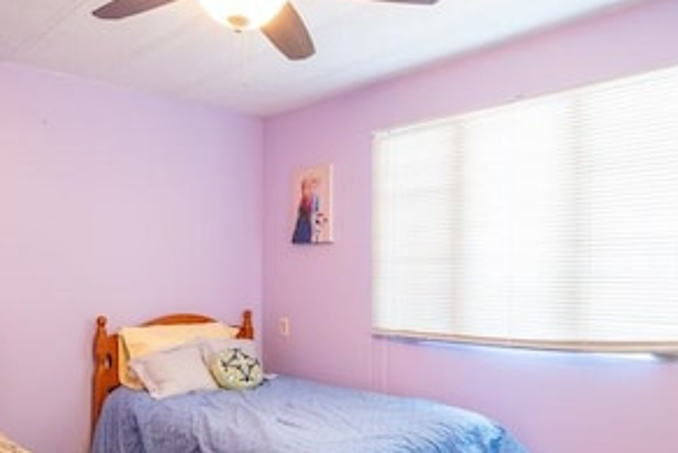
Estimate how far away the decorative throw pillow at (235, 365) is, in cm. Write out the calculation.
Edge pixels: (207, 367), (263, 367)
Physical size ≈ 30.0 cm
Size in the image = 263 - 207 = 56 px
Focal length ≈ 630 px
Depth = focal length * physical size / size in the image = 630 * 30.0 / 56 = 337.5 cm
